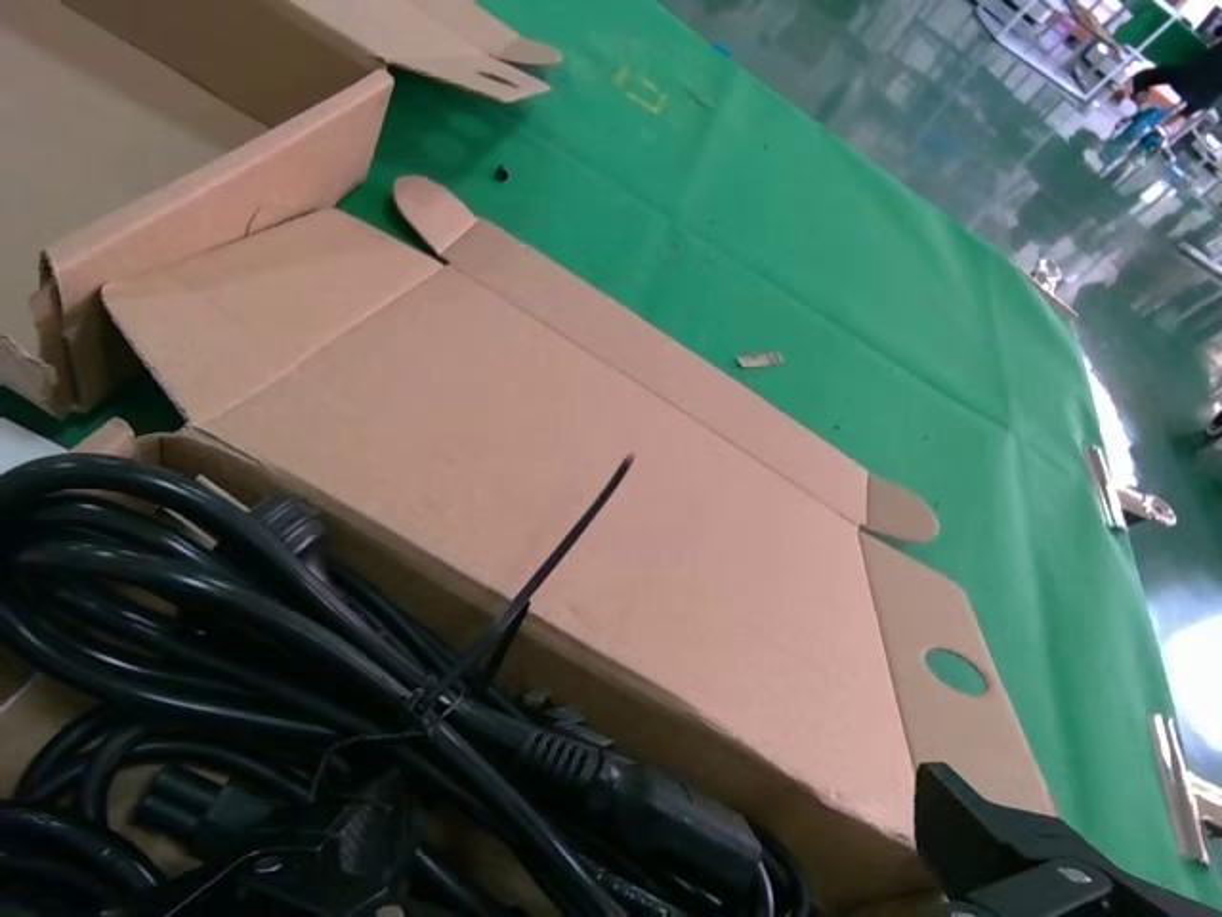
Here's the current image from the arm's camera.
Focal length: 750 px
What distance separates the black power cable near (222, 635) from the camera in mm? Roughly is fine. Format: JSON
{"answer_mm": 169}
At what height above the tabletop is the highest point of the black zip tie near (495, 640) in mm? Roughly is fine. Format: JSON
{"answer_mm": 52}
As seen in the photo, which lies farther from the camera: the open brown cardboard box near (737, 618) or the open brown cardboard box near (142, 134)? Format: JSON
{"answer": "open brown cardboard box near (142, 134)"}
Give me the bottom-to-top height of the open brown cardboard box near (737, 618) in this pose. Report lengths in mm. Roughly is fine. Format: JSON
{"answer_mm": 53}
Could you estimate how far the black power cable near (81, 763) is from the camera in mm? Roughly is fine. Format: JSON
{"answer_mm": 163}
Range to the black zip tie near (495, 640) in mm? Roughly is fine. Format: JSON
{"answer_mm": 196}
